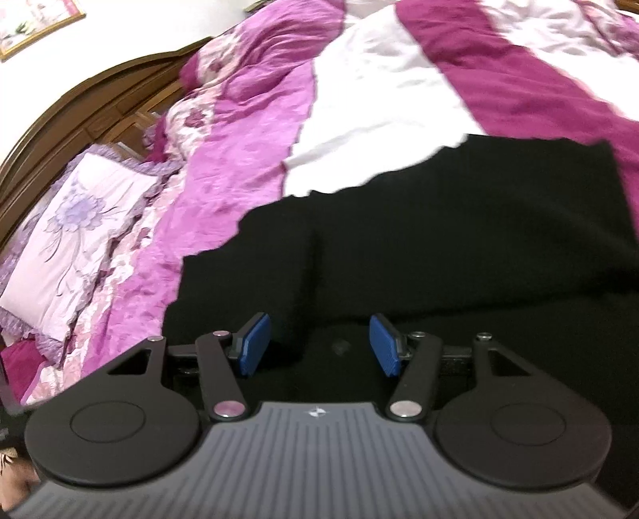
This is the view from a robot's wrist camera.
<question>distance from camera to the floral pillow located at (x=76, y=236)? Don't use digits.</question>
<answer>seventy-three centimetres</answer>
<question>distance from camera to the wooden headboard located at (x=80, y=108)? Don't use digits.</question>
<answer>ninety centimetres</answer>
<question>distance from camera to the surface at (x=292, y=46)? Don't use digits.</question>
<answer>seventy-nine centimetres</answer>
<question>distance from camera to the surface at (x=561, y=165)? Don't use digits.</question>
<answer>nineteen centimetres</answer>
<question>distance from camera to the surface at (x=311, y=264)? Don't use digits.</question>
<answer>twenty-seven centimetres</answer>
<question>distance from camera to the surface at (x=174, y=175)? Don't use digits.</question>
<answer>ninety-three centimetres</answer>
